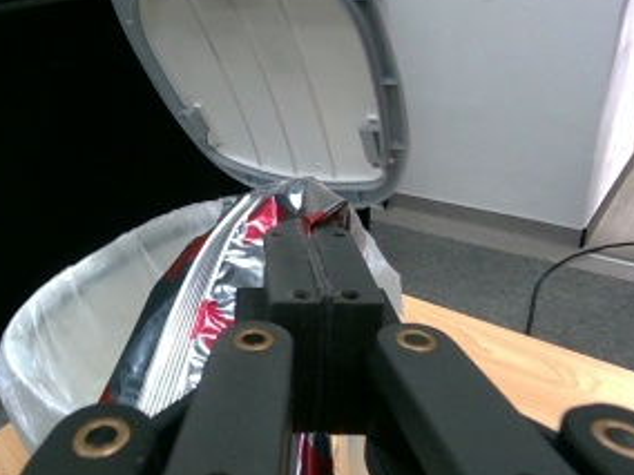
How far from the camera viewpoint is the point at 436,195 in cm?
198.9

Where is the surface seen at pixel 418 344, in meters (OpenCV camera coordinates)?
(0.015, 0.016, 0.074)

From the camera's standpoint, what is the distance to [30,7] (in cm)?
97.4

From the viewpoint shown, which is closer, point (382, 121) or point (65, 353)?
point (382, 121)

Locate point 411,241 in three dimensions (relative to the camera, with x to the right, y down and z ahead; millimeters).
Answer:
(361, 17, 1934)

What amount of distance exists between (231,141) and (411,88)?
1.60 metres

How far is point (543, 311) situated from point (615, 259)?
0.36 metres

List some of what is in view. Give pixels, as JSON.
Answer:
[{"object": "bag", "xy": [222, 291]}]

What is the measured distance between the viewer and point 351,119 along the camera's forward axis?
0.916ft

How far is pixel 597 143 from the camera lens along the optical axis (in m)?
1.60

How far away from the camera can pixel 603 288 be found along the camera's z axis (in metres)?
1.57

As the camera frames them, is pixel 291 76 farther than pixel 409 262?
No

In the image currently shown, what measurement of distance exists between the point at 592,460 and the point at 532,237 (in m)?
1.93

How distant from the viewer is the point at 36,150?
3.570 feet

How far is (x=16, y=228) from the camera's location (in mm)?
1109

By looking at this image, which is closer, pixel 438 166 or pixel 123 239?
pixel 123 239

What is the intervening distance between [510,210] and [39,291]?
70.76 inches

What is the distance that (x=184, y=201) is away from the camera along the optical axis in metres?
1.50
